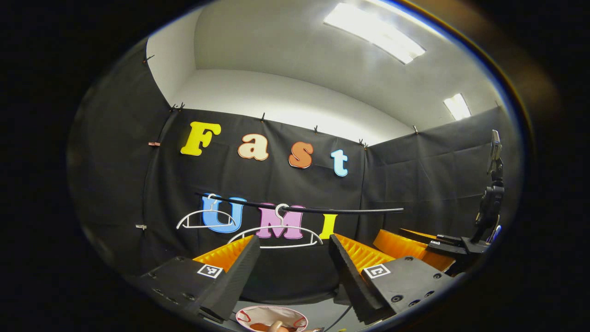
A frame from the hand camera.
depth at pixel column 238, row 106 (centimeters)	161
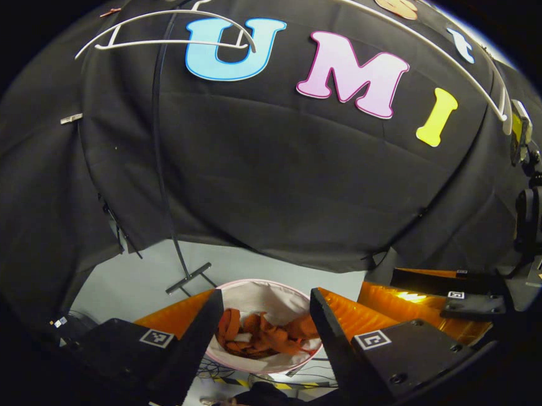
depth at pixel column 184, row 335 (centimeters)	7
